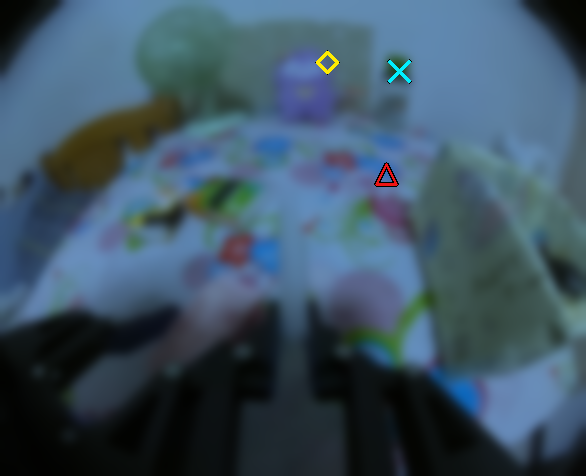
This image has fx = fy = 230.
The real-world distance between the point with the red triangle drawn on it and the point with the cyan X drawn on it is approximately 31.9cm.
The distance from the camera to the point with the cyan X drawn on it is 34.2cm.
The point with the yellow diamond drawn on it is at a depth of 44.5cm.
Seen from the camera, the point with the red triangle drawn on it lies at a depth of 28.3cm.
